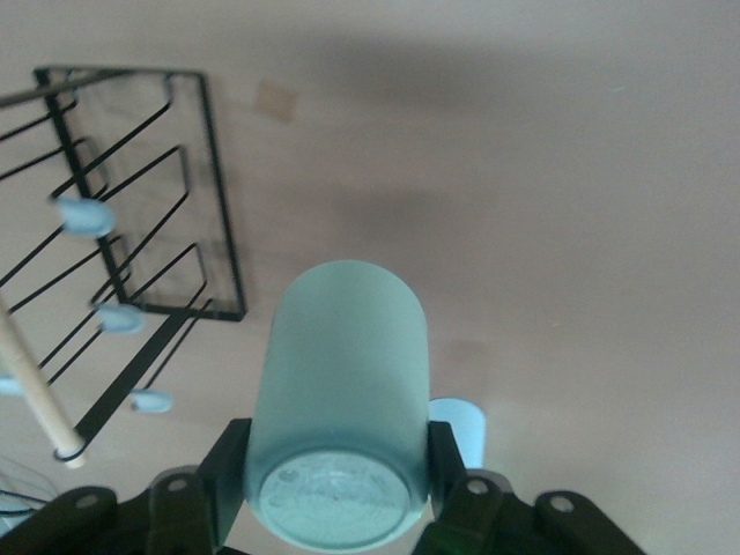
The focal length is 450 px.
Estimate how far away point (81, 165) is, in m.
0.382
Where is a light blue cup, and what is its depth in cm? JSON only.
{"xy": [338, 482], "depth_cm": 12.7}
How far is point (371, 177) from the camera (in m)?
0.354
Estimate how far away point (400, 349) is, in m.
0.159
